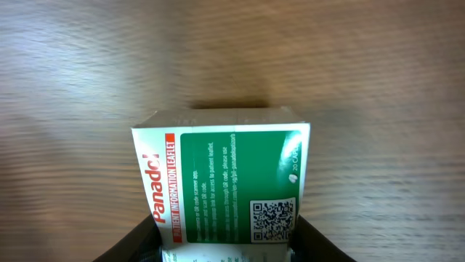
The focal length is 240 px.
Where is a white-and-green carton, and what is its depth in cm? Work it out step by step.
Location: (221, 156)
Opposite edges: (144, 184), (303, 184)
Span in pixels = 303 - 144 = 159 px
Real span ≈ 4.7 cm
Depth = focal length · real span / span in pixels = 240 · 4.7 / 159 = 7.1 cm
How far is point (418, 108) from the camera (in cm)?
9.1
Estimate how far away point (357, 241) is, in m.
0.111
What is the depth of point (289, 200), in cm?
6.9
